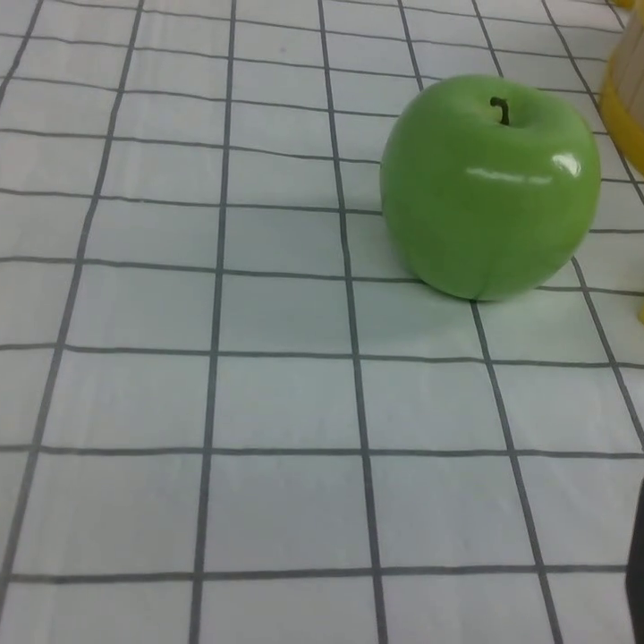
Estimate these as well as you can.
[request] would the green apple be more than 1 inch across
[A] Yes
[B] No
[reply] A
